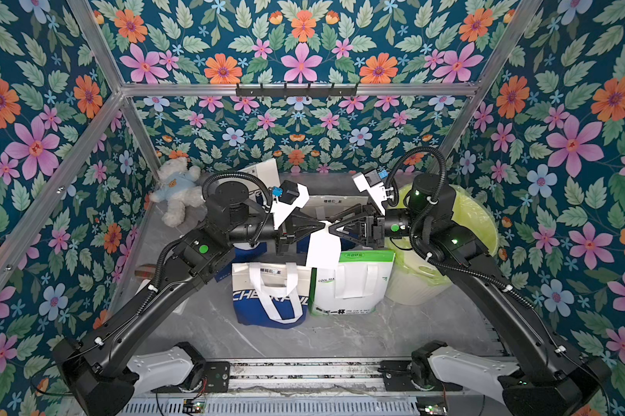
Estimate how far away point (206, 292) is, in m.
0.91
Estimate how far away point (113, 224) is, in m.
0.96
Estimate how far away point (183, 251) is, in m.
0.48
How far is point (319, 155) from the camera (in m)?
1.19
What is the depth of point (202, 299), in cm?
89.1
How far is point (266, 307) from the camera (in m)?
0.70
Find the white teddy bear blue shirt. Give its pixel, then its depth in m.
(176, 186), 1.071 m
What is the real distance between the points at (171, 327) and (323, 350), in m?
0.45
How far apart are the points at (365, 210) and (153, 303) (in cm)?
40.6
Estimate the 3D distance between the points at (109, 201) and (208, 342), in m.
0.56
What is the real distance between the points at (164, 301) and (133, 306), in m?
0.04
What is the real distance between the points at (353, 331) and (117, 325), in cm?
64.9
